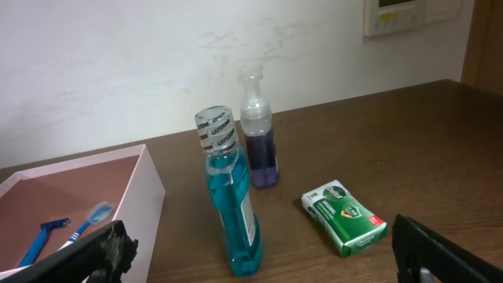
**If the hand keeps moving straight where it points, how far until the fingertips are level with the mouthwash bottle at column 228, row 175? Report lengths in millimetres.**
109 mm

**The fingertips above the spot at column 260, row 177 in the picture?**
no

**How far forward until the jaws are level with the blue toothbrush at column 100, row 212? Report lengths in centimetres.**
23.5 cm

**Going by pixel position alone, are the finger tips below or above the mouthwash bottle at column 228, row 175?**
below

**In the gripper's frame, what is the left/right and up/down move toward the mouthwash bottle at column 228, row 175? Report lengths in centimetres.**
1.8 cm to the left; 4.3 cm down

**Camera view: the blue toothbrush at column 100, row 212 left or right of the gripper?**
left

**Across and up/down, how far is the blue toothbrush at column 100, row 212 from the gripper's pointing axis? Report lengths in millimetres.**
231 mm to the left; 191 mm down

